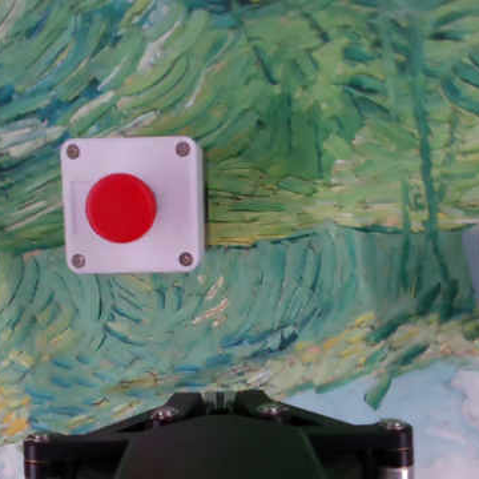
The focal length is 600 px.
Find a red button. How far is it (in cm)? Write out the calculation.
Location: (120, 197)
Edge pixels: (87, 208), (156, 208)
Apparent size = 156 - 87 = 69 px
True size ≈ 3.4 cm
Distance from the camera = focal length · true size / apparent size = 600 · 3.4 / 69 = 29.6 cm
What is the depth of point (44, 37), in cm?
37.9
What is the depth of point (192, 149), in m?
0.315
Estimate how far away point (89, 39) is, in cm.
37.7
